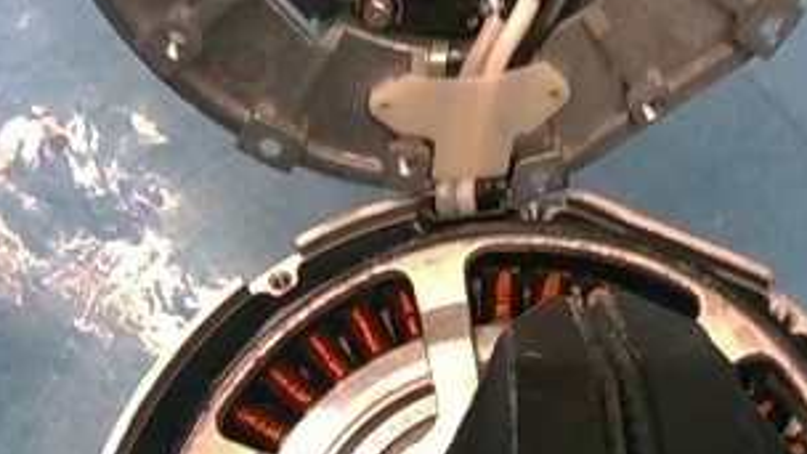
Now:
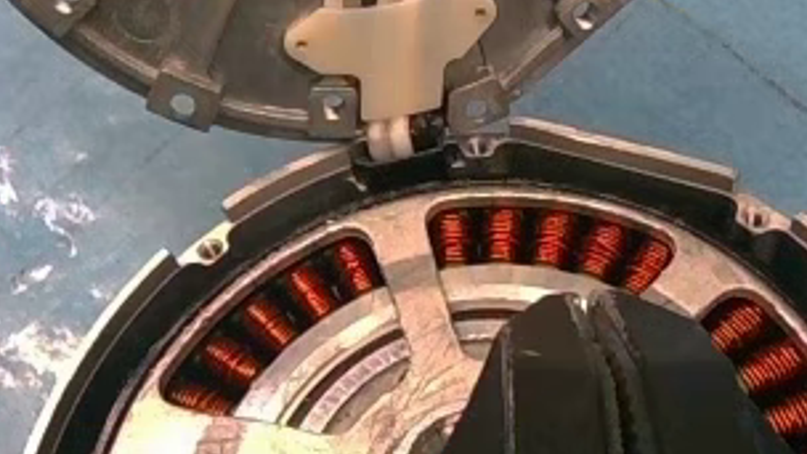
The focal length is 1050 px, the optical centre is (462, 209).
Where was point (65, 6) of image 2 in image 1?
[173, 51]
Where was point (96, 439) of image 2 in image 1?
[165, 451]
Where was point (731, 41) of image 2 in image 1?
[789, 107]
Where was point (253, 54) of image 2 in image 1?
[339, 107]
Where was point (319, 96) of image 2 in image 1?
[396, 153]
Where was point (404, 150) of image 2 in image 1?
[468, 208]
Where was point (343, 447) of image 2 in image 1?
out of view
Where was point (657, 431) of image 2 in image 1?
on the gripper
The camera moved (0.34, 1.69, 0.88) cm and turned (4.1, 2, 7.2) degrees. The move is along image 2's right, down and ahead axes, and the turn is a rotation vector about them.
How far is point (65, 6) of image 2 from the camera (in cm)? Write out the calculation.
In image 1: (173, 51)
Lens distortion: small
Corrected for the turn = (173, 51) rotated by (-4.1, -2, -7.2) degrees = (122, 165)
Shift in y = 165 − 6 = 159 px
Pixels from centre = 165 − 209 = -44 px
Depth = (focal length × move down − pixels from centre × move ahead) / shift = (1050 × 1.69 − (-44) × 0.88) / 159 = (1774.5 − (-38.72)) / 159 = 1813.22 / 159 = 11.4 cm
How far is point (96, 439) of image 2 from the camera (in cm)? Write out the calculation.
In image 1: (165, 451)
Lens distortion: small
Corrected for the turn = (165, 451) rotated by (-4.1, -2, -7.2) degrees = (157, 573)
Shift in y = 573 − 439 = 134 px
Pixels from centre = 573 − 209 = 364 px
Depth = (focal length × move down − pixels from centre × move ahead) / shift = (1050 × 1.69 − 364 × 0.88) / 134 = (1774.5 − 320.32) / 134 = 1454.18 / 134 = 10.9 cm
